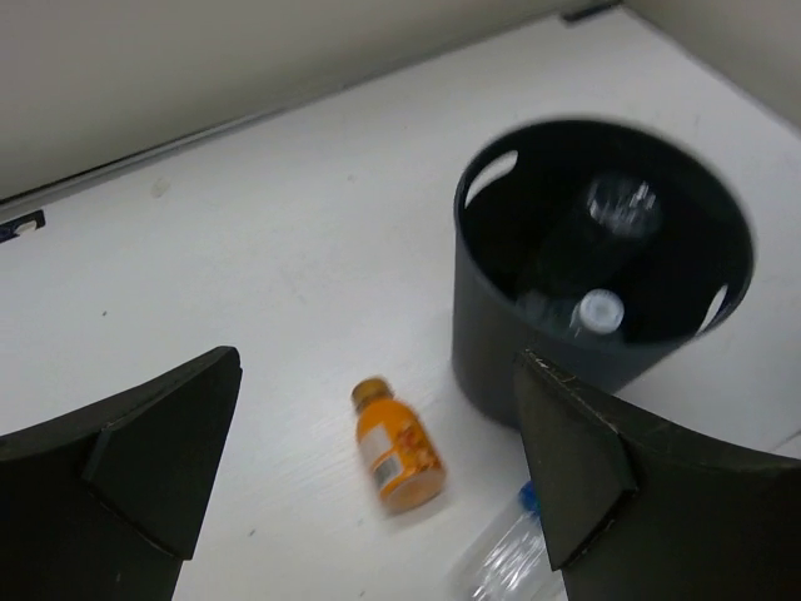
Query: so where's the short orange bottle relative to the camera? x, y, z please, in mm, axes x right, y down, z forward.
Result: (6, 126, 417)
